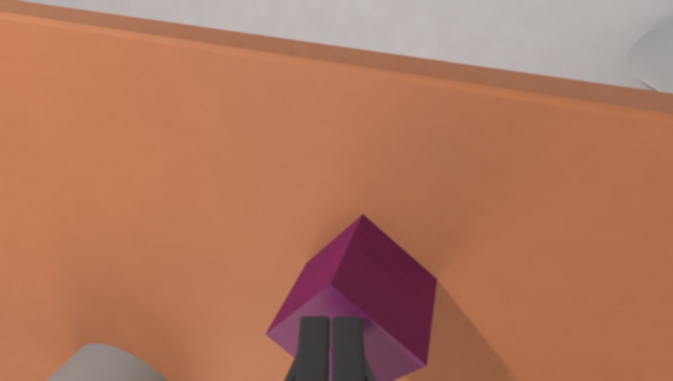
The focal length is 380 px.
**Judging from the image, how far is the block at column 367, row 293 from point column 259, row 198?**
6.0 centimetres

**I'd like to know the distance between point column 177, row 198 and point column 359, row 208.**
8.2 centimetres

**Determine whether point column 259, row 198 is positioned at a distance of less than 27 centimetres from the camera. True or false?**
true

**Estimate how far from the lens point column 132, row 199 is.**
17.3 centimetres

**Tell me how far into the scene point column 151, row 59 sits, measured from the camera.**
13.3 centimetres

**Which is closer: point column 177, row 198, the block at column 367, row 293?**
the block at column 367, row 293

